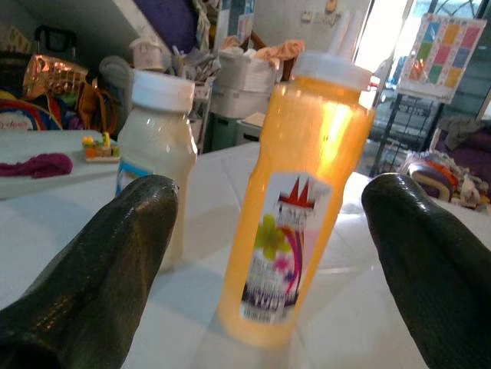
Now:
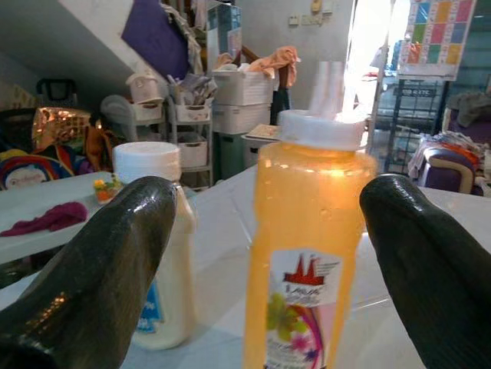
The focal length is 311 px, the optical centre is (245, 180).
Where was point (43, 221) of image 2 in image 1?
[26, 167]
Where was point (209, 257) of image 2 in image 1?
[199, 209]
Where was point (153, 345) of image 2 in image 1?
hidden
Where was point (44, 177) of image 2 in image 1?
[31, 125]
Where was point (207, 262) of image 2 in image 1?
[196, 213]
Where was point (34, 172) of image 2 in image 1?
[21, 119]
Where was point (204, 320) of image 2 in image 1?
[189, 258]
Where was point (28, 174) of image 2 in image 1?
[15, 119]
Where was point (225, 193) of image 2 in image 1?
[219, 161]
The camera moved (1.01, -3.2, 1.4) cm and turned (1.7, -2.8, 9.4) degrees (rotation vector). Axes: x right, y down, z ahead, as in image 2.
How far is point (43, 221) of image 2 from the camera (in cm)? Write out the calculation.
Match in image 1: (26, 167)
Lens distortion: small
Corrected for the turn = (26, 167) rotated by (-1.7, 2.8, -9.4) degrees = (49, 210)
Parallax in y = 210 - 221 = -11 px
Pixels from centre = 210 - 180 = 30 px
Depth = (focal length · move down - pixels from centre · move ahead) / parallax = (311 · (-3.2) - 30 · 1.4) / (-11) = (-995.2 - 42) / (-11) = -1037.2 / (-11) = 94.3 cm
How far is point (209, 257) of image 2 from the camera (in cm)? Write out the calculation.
Match in image 1: (199, 209)
Lens distortion: small
Corrected for the turn = (199, 209) rotated by (-1.7, 2.8, -9.4) degrees = (220, 224)
Parallax in y = 224 - 257 = -33 px
Pixels from centre = 224 - 180 = 44 px
Depth = (focal length · move down - pixels from centre · move ahead) / parallax = (311 · (-3.2) - 44 · 1.4) / (-33) = (-995.2 - 61.6) / (-33) = -1056.8 / (-33) = 32.0 cm
